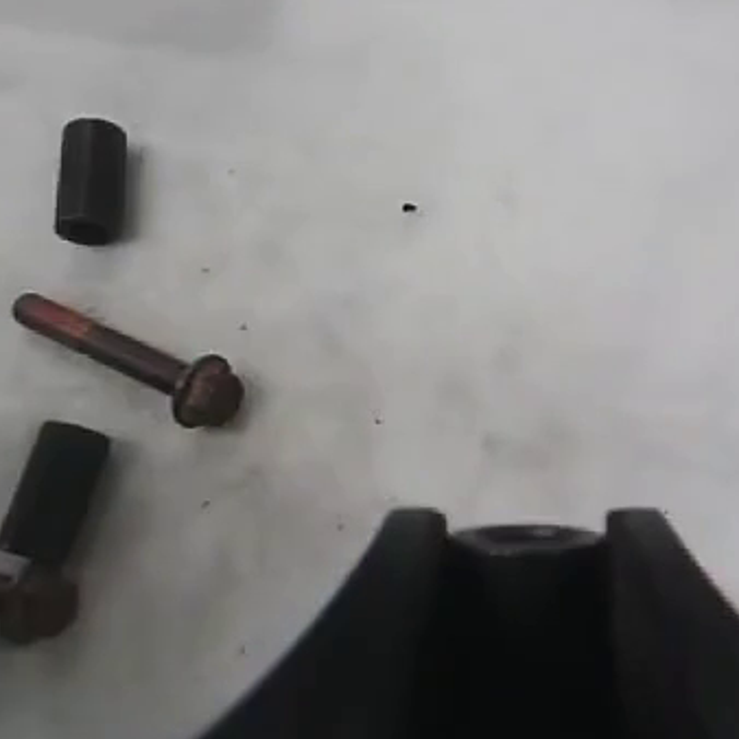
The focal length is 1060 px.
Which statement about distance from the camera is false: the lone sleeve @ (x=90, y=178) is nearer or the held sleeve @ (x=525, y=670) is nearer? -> the lone sleeve is nearer
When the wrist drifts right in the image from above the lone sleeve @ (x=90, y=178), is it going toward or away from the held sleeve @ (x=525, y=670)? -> toward
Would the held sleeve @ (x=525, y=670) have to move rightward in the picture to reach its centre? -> no
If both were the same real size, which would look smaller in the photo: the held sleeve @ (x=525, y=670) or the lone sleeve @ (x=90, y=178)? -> the lone sleeve
